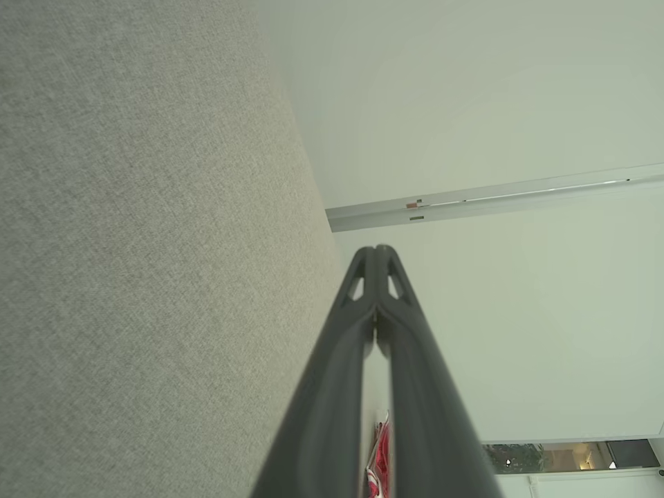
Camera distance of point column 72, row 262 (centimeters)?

15.7 cm.

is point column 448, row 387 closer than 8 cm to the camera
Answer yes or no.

Yes.

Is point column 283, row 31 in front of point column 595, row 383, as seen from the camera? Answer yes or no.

Yes.

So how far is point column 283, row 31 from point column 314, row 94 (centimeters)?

12.5 cm.

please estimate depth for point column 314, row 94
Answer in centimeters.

68.8 cm.

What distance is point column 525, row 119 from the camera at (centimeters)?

62.1 cm.

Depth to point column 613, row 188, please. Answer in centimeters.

66.5 cm.

